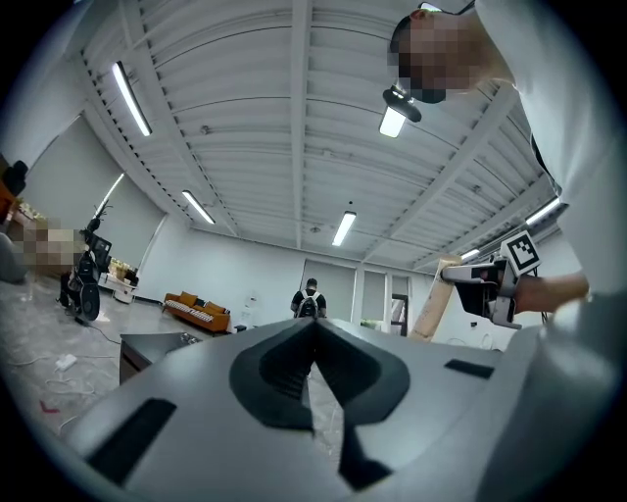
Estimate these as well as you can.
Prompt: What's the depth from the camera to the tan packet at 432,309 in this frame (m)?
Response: roughly 0.23 m

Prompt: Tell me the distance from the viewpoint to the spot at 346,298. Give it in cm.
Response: roughly 393 cm

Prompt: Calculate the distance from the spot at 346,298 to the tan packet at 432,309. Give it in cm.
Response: roughly 397 cm

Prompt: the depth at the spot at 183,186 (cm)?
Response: roughly 254 cm

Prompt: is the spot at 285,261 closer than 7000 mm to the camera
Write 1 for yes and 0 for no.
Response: 1

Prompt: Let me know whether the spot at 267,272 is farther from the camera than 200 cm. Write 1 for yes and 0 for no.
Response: 1

